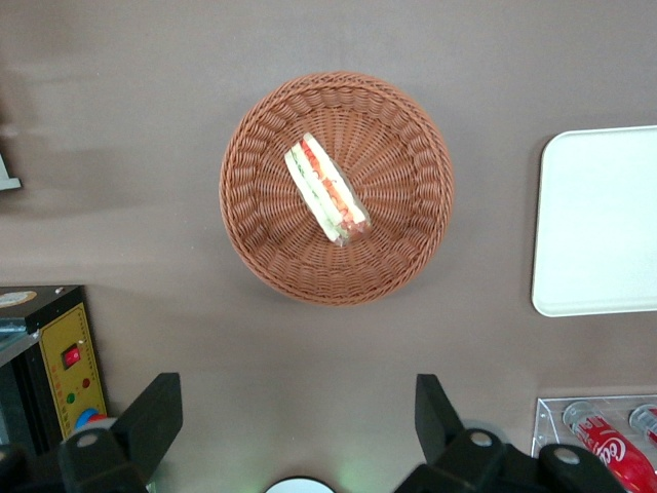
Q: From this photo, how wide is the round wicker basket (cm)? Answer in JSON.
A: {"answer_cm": 29.0}
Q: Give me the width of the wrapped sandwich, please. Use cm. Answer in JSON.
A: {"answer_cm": 5.5}
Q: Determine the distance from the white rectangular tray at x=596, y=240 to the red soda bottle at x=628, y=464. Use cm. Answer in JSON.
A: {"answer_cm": 30.3}
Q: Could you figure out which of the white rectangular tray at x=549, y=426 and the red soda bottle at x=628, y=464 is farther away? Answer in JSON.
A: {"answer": "white rectangular tray"}
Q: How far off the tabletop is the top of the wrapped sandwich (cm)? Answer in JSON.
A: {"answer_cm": 13.0}
